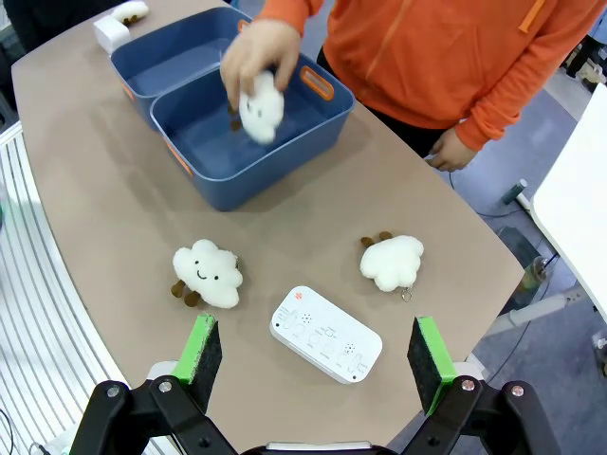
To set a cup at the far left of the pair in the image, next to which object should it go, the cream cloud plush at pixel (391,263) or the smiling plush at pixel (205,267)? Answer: the smiling plush
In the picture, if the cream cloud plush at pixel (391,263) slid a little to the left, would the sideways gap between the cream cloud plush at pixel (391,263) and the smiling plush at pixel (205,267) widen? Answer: no
